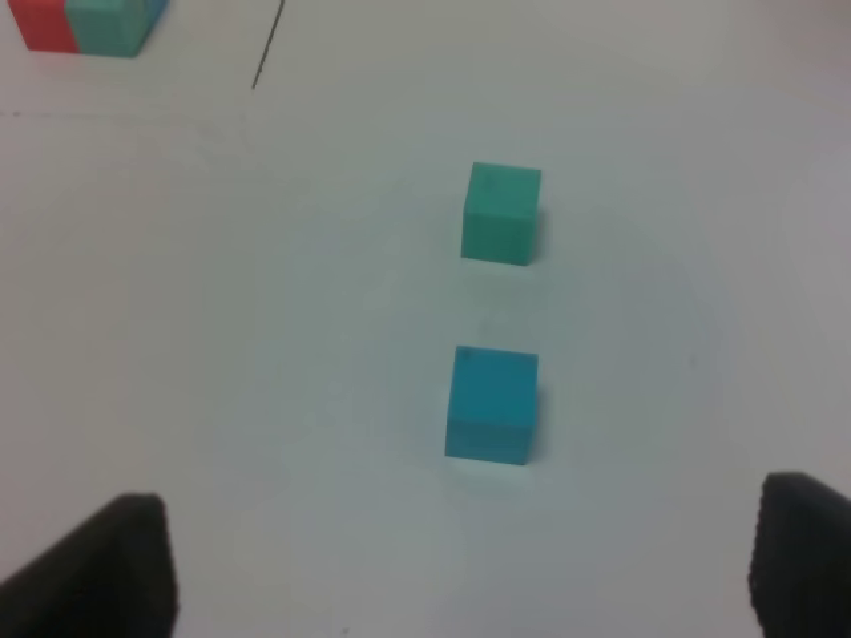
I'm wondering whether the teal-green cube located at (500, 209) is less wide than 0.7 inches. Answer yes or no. No.
